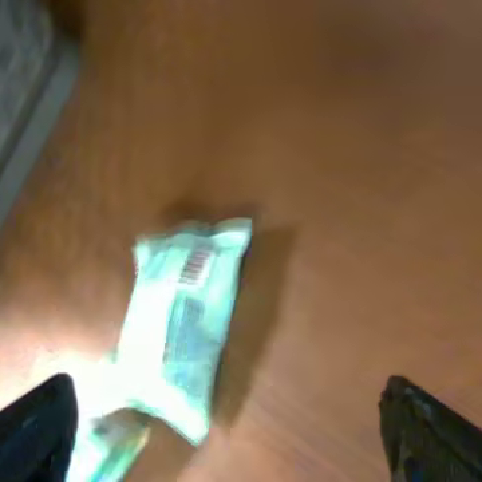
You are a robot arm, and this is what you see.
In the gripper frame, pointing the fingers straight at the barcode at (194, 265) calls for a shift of 2.0 cm left and 5.0 cm down.
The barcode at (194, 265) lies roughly 16.5 cm from the fingertips.
